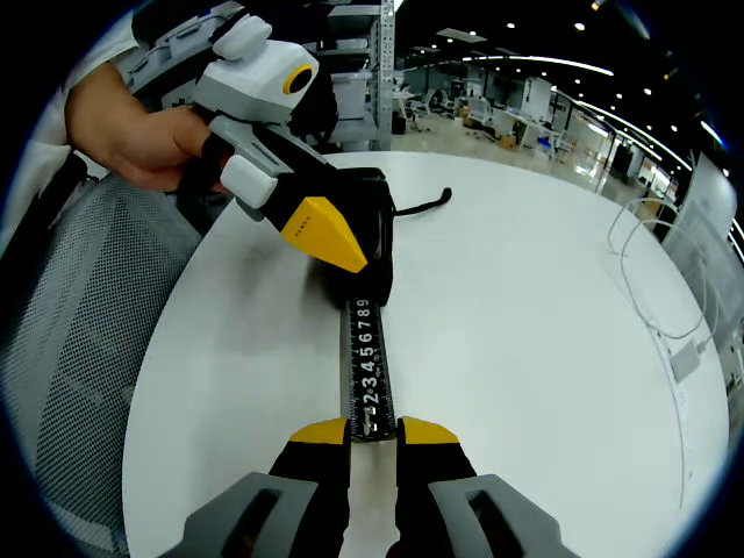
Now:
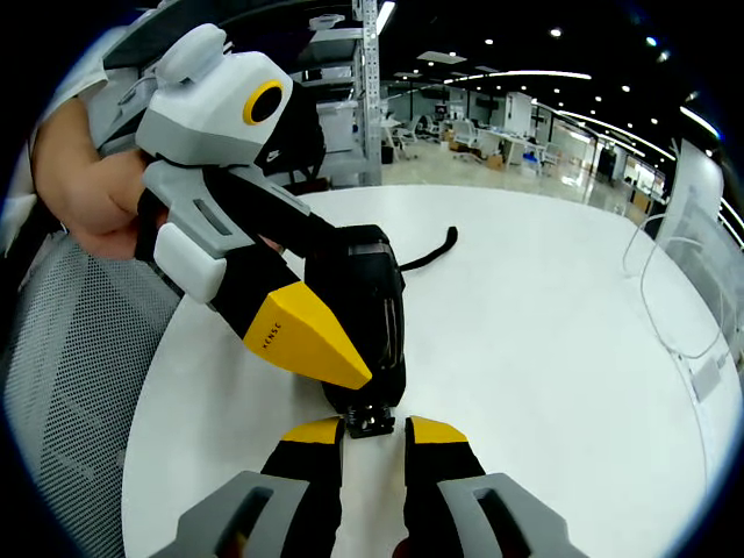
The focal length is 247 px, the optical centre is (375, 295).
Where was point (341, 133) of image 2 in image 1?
[354, 101]
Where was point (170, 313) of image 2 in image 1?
[192, 249]
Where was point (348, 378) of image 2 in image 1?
[350, 261]
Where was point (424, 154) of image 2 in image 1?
[437, 127]
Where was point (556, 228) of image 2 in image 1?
[549, 202]
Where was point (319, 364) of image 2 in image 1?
[328, 251]
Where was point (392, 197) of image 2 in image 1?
[398, 161]
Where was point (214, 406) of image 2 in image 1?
[231, 316]
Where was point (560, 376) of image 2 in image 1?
[531, 315]
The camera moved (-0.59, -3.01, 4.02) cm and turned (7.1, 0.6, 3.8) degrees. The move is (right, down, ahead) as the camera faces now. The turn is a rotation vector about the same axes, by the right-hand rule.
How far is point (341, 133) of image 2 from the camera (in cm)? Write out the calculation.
Same point in image 1: (354, 101)
Lens distortion: too large to triangulate
Depth by eye ≈ 90.9 cm
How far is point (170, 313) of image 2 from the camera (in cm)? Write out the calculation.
Same point in image 1: (192, 249)
Lens distortion: too large to triangulate
Depth by eye ≈ 21.0 cm
